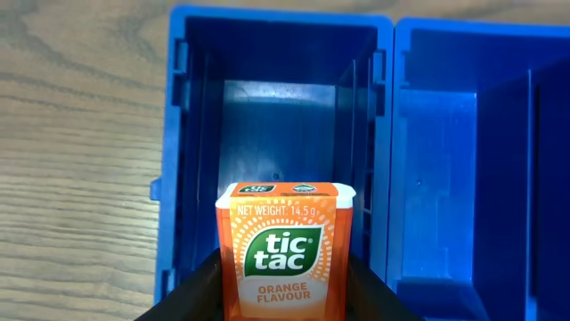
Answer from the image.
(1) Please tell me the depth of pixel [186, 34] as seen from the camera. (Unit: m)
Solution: 0.12m.
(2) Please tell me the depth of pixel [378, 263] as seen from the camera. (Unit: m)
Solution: 0.12m.
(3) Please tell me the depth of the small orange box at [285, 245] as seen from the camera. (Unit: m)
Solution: 0.08m.
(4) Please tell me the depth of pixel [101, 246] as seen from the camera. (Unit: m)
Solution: 0.20m.
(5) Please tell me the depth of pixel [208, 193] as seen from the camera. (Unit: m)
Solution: 0.17m.
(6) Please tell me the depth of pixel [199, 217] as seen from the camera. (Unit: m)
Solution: 0.15m.
